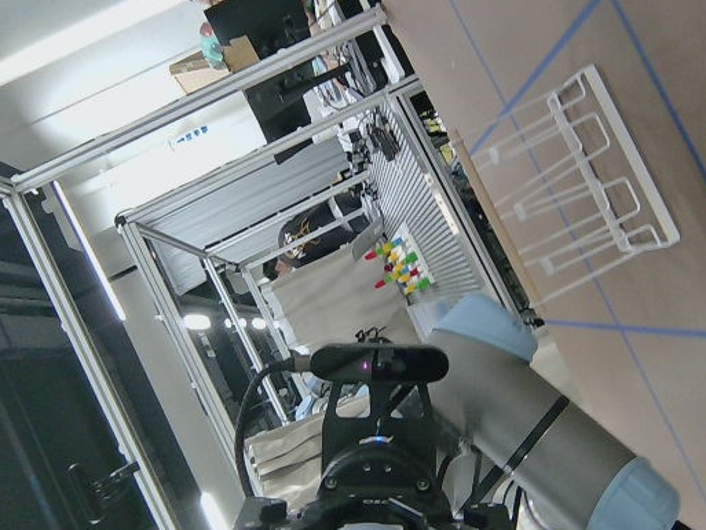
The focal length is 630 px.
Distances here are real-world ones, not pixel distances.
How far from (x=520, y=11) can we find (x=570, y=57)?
0.107 m

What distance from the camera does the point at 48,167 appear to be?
1.588 meters

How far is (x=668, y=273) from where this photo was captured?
2.449 feet

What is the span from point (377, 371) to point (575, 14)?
0.498 metres

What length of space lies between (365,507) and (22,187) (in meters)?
1.520

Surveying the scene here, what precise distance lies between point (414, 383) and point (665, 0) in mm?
399

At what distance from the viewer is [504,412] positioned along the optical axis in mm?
472

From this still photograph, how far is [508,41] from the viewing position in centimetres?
86.1

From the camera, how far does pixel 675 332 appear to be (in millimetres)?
789

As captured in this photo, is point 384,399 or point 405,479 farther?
point 384,399

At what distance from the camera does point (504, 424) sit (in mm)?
468

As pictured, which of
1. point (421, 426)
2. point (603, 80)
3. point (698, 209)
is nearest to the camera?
point (421, 426)

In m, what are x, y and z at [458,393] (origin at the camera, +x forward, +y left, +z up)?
(0.486, -0.082, -0.098)

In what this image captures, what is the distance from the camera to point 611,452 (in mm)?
462

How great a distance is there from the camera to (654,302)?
2.640ft

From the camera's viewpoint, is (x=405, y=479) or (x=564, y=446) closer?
(x=405, y=479)

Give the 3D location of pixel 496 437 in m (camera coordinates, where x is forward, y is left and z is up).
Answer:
(0.469, -0.106, -0.128)

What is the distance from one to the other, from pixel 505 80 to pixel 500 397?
584 millimetres

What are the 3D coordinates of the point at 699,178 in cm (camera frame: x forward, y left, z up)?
(60.6, -34.0, 8.5)

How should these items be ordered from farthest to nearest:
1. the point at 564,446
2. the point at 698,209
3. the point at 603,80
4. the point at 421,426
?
the point at 603,80
the point at 698,209
the point at 564,446
the point at 421,426

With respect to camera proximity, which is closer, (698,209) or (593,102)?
(698,209)

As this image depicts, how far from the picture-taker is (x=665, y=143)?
0.638 m

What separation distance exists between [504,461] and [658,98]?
1.290 feet
